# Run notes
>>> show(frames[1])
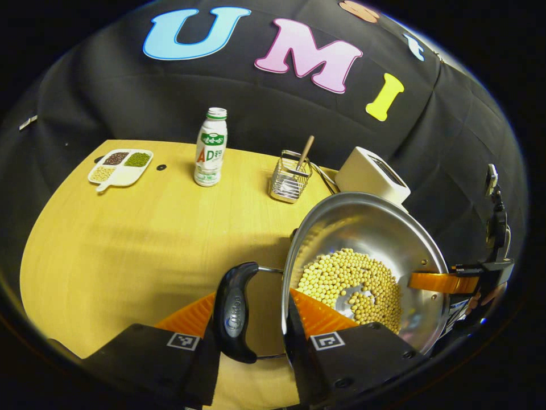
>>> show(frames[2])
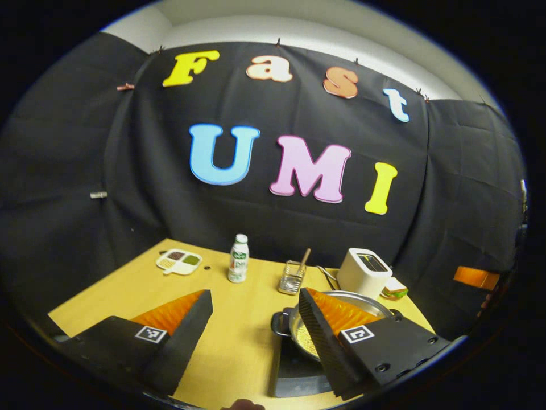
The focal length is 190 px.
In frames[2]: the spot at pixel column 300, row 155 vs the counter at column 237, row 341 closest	counter at column 237, row 341
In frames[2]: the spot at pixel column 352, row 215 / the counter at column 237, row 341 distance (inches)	30.6
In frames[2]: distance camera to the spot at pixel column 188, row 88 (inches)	27.9
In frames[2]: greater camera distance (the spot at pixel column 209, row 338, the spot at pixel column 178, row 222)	spot at pixel column 178, row 222
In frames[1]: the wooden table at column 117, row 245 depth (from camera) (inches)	8.9
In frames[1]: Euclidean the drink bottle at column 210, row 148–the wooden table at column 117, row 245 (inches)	11.0
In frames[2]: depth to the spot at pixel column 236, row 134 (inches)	30.2
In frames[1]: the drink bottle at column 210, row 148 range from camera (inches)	13.2
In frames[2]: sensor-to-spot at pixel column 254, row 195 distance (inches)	32.6
